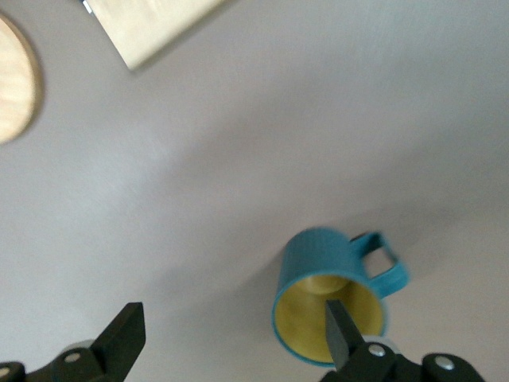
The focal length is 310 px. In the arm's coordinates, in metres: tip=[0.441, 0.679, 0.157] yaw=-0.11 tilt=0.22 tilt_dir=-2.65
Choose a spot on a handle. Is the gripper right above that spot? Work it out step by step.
Handle: pixel (391, 280)
Going straight down, the gripper lands at: (270, 218)
Error right in the picture ≈ 0.107 m
Error up in the picture ≈ -0.038 m
Picture right, in the arm's axes = (cos(yaw), sin(yaw)) = (cos(-0.11), sin(-0.11)) = (0.994, -0.110)
Picture up, in the arm's axes = (-sin(yaw), cos(yaw)) = (0.110, 0.994)
Move = error right × picture right + error up × picture up = 0.107 × (0.994, -0.110) + (-0.038) × (0.110, 0.994) = (0.102, -0.050) m
Target = tip + move = (0.441, 0.679) + (0.102, -0.050) = (0.543, 0.629) m
Distance to move = √(0.102² + (-0.050)²) = 0.114 m
Lined up (within 0.02 m)? 0.114 ≥ 0.02, so no
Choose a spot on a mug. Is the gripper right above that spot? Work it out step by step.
Mug: pixel (322, 267)
Going straight down, the gripper lands at: (270, 218)
Error right in the picture ≈ 0.048 m
Error up in the picture ≈ -0.012 m
Picture right, in the arm's axes = (cos(yaw), sin(yaw)) = (cos(-0.11), sin(-0.11)) = (0.994, -0.110)
Picture up, in the arm's axes = (-sin(yaw), cos(yaw)) = (0.110, 0.994)
Move = error right × picture right + error up × picture up = 0.048 × (0.994, -0.110) + (-0.012) × (0.110, 0.994) = (0.046, -0.017) m
Target = tip + move = (0.441, 0.679) + (0.046, -0.017) = (0.487, 0.662) m
Distance to move = √(0.046² + (-0.017)²) = 0.049 m
Lined up (within 0.02 m)? 0.049 ≥ 0.02, so no
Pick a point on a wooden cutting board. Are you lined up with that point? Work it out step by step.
Wooden cutting board: pixel (140, 27)
Going straight down, the gripper lands at: (270, 218)
Error right in the picture ≈ -0.113 m
Error up in the picture ≈ 0.175 m
Picture right, in the arm's axes = (cos(yaw), sin(yaw)) = (cos(-0.11), sin(-0.11)) = (0.994, -0.110)
Picture up, in the arm's axes = (-sin(yaw), cos(yaw)) = (0.110, 0.994)
Move = error right × picture right + error up × picture up = -0.113 × (0.994, -0.110) + 0.175 × (0.110, 0.994) = (-0.093, 0.186) m
Target = tip + move = (0.441, 0.679) + (-0.093, 0.186) = (0.348, 0.865) m
Distance to move = √((-0.093)² + 0.186²) = 0.208 m
Lined up (within 0.02 m)? 0.208 ≥ 0.02, so no
